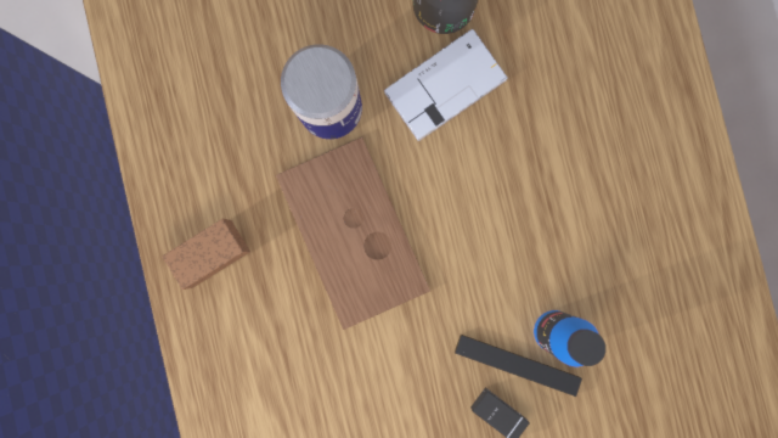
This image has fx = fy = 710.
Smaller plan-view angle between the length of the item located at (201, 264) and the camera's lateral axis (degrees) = 32
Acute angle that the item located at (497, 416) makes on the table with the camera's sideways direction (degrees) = 37
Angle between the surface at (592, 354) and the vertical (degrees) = 90
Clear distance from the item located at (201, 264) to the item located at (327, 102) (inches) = 4.8
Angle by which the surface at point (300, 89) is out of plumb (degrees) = 90
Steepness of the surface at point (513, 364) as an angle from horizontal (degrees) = 0
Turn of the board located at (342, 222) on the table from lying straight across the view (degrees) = 66
